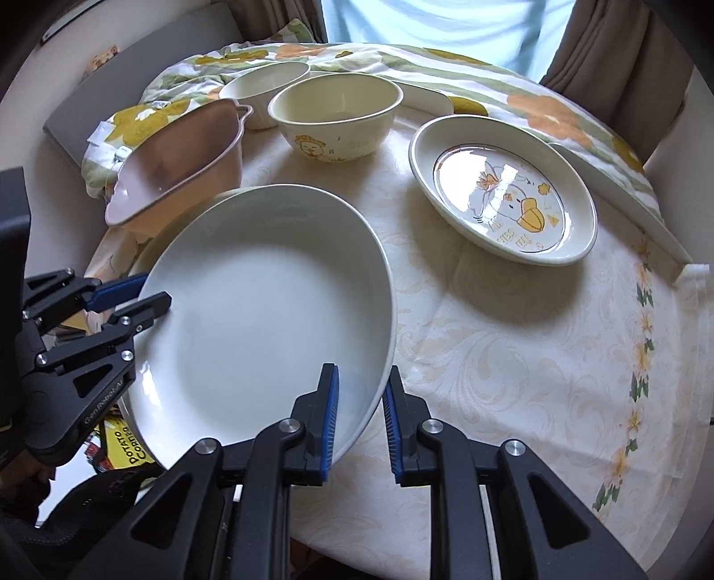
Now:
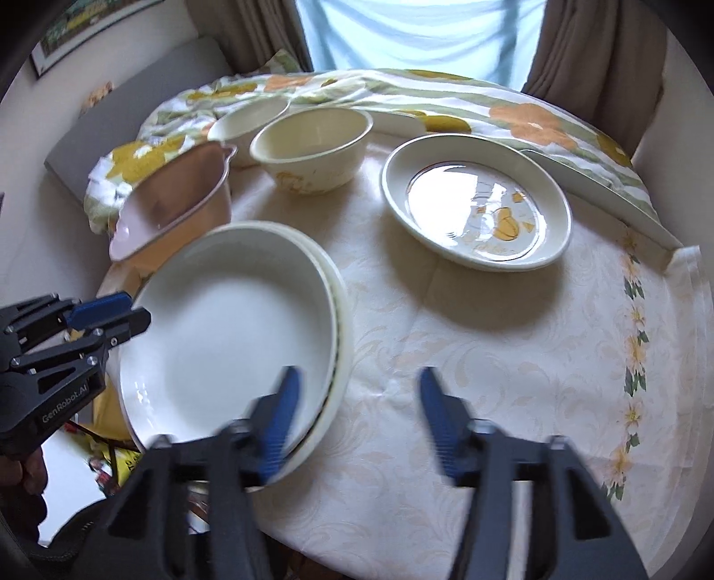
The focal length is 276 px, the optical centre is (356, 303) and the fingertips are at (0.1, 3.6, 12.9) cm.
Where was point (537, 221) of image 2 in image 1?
[562, 216]
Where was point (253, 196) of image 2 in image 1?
[267, 159]
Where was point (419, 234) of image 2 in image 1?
[448, 215]
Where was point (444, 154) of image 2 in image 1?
[473, 136]
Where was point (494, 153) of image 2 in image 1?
[523, 142]
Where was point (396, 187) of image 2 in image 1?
[424, 164]
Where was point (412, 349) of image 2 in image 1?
[435, 336]
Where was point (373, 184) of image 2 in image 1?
[397, 158]
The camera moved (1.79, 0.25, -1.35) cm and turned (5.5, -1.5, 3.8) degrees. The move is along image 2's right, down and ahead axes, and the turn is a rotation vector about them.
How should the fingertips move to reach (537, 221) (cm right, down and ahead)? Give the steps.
Same point in image 1: (562, 216)
Lens distortion: too large to triangulate
Estimated depth ~ 19.7 cm
Right of the camera ~ 16.0 cm
Down from the camera ~ -7.3 cm
From the fingertips = (right, down, depth) - fingertips = (16.0, -7.3, 19.7) - (0.1, 3.6, 12.9) = (15.9, -10.9, 6.8) cm
Would the fingertips close on that exact spot? no
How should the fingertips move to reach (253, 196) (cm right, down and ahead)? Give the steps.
Same point in image 1: (267, 159)
Lens distortion: too large to triangulate
Estimated depth ~ 25.1 cm
Right of the camera ~ -10.4 cm
Down from the camera ~ -10.9 cm
From the fingertips = (right, down, depth) - fingertips = (-10.4, -10.9, 25.1) - (0.1, 3.6, 12.9) = (-10.5, -14.5, 12.2) cm
Would the fingertips close on that exact spot? no
